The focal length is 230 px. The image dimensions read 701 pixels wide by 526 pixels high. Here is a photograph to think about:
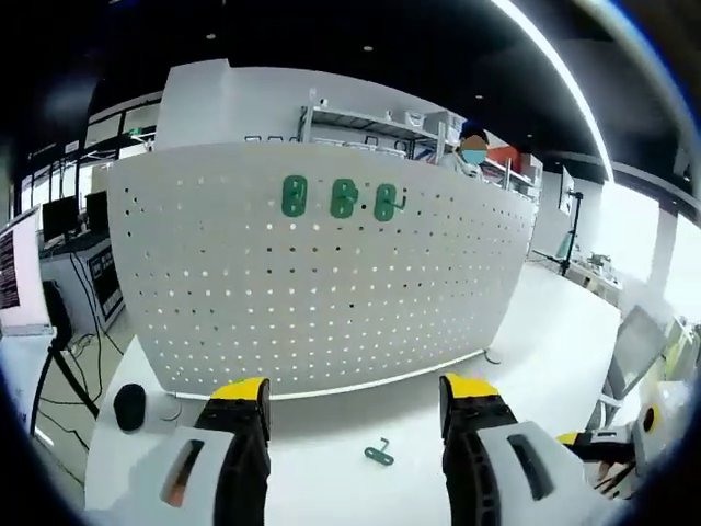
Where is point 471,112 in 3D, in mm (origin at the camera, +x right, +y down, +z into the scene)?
(1776, -2359, 2521)

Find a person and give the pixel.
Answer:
(473, 153)

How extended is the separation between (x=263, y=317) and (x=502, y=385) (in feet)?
1.587

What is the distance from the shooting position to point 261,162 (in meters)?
0.202

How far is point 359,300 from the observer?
304 millimetres

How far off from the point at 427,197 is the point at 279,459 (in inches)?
15.92

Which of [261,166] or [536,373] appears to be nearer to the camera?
[261,166]

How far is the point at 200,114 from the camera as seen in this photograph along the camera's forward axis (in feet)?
5.541

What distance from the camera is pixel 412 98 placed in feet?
8.112

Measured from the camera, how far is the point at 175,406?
0.251 metres

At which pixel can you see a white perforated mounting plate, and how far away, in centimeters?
(329, 296), 28.7 centimeters

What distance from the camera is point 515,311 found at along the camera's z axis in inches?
27.42

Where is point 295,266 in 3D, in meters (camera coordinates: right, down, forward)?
(-0.065, -0.004, 0.258)

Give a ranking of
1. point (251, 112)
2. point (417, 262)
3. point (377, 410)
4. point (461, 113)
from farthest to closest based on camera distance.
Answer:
point (461, 113) > point (251, 112) > point (377, 410) > point (417, 262)

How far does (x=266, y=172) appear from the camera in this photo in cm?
20.8

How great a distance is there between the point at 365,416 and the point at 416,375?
14.8 centimetres

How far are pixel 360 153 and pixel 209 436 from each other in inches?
10.27

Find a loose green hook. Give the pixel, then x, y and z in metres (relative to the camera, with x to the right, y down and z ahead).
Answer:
[379,454], at (0.036, 0.245, 0.238)

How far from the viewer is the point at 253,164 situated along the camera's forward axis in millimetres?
200
